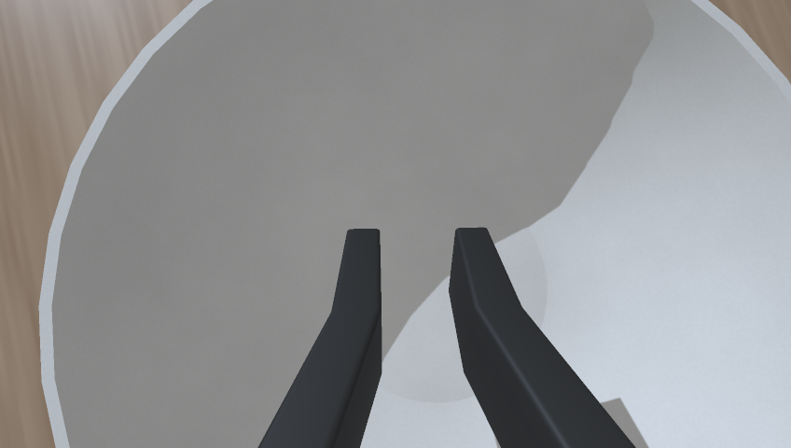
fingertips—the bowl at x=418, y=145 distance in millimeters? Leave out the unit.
64

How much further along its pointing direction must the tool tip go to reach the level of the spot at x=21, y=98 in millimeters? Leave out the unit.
87

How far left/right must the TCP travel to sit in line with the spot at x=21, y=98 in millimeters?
145 left

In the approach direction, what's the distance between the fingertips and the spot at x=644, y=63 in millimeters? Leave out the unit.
44

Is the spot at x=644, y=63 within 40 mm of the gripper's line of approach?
no

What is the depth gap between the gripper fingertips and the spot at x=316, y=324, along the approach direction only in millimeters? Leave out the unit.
22

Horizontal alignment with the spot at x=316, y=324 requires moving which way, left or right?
left

